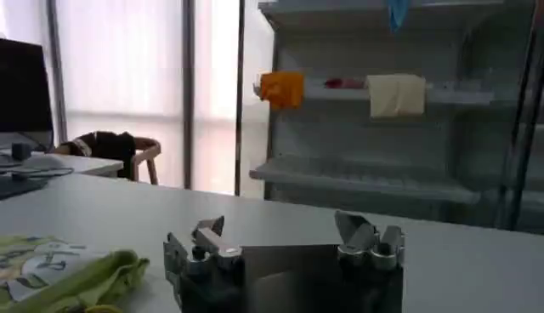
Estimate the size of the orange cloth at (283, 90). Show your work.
Actual span ≈ 17.9 cm
Opposite edges: (260, 90), (303, 90)
Apparent span = 303 − 260 = 43 px
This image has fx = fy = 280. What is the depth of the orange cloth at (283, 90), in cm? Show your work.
Depth = focal length × actual span ÷ apparent span = 280 × 17.9 ÷ 43 = 116.6 cm
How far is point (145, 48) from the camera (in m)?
2.014
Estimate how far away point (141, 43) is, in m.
2.018
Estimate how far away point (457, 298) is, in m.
0.341
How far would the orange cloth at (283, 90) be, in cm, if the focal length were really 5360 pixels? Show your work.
Depth = focal length × actual span ÷ apparent span = 5360 × 17.9 ÷ 43 = 2231.3 cm
